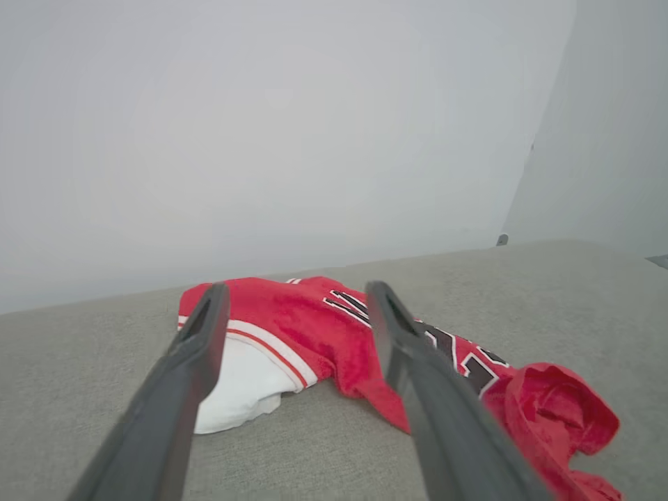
Q1. The jersey at [309, 326] and the spot at [54, 252]: which of them is farther from the lens?
A1. the spot at [54, 252]

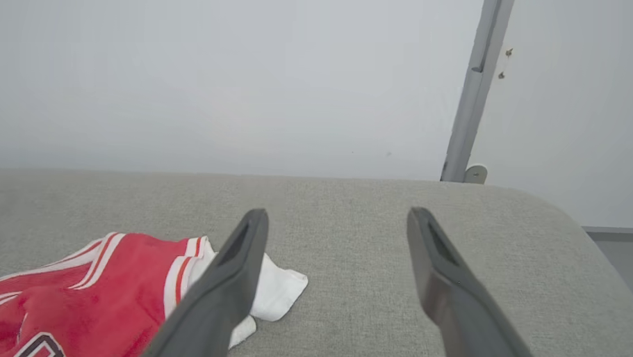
Q2. The slim grey post at [483, 62] and the spot at [463, 41]: which of them is farther from the lens?
A2. the slim grey post at [483, 62]

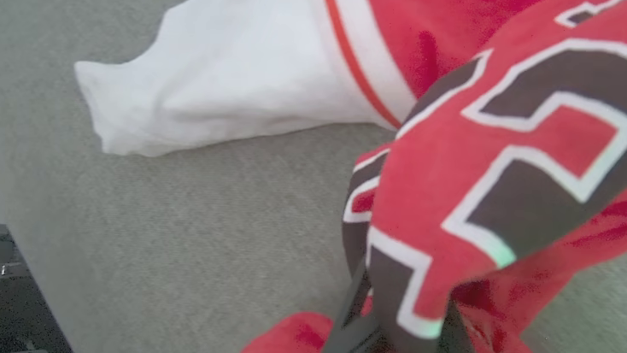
Q3. The spot at [133, 176] and the spot at [615, 303]: which of them is farther from the lens?
A3. the spot at [133, 176]

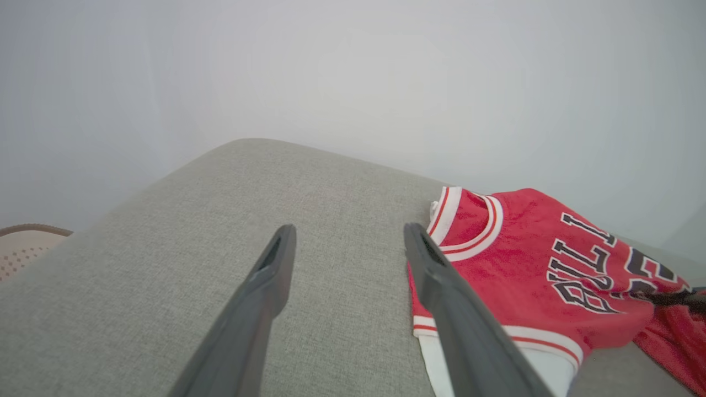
Q4. The garment at [524, 264] and the spot at [136, 85]: which of them is farther from the lens?
A4. the spot at [136, 85]

